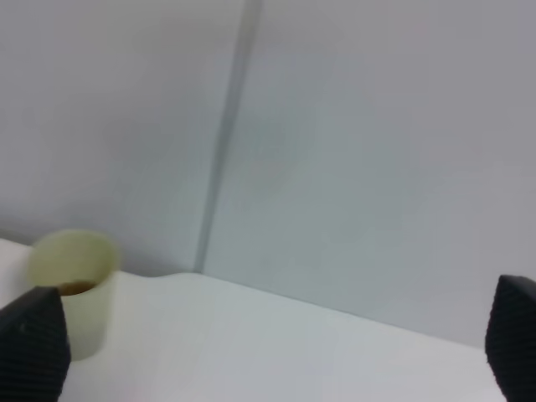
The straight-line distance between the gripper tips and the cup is 0.34 meters.
